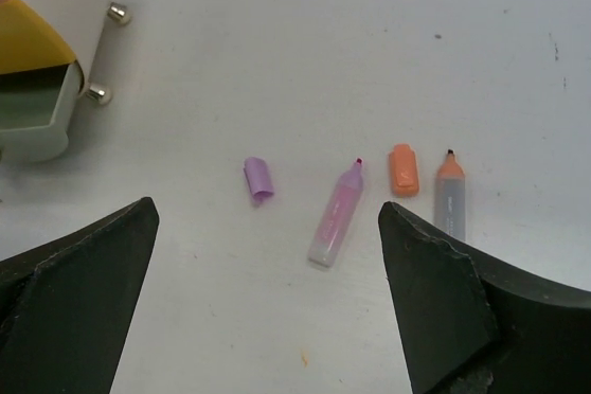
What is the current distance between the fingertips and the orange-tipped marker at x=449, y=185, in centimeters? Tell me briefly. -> Distance is 25.5 cm.
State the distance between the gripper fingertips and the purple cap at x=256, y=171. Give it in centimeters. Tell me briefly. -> It's 25.1 cm.
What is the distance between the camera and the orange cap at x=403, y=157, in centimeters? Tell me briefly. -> Roughly 37.2 cm from the viewpoint.
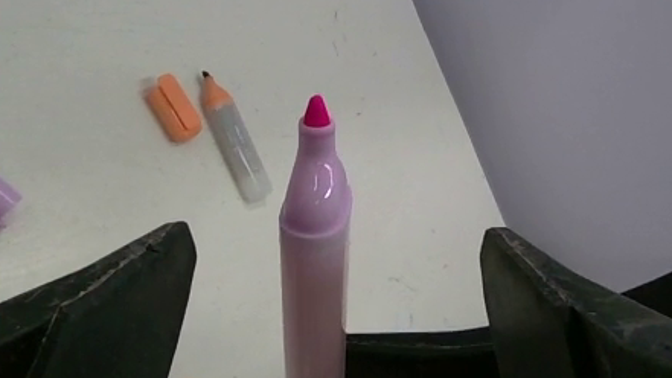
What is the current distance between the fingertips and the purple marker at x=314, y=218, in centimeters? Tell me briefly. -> Distance is 3.2 cm.
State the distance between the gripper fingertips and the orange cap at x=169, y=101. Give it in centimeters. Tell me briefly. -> It's 28.8 cm.
